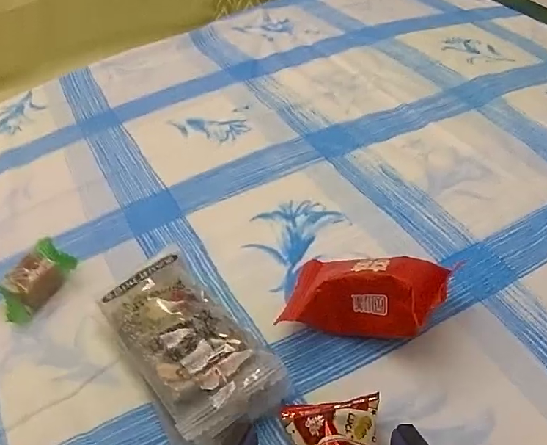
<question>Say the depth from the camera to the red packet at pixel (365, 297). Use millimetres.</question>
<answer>200 millimetres.</answer>
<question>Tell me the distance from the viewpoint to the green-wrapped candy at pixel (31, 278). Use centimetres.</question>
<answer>23.8 centimetres.</answer>
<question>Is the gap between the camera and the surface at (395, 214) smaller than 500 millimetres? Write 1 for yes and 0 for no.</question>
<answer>1</answer>
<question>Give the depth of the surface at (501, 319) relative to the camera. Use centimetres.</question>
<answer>21.3 centimetres.</answer>
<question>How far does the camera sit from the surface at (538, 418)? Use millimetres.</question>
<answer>176 millimetres.</answer>
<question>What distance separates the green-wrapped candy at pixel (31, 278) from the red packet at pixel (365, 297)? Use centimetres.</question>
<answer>15.1 centimetres.</answer>
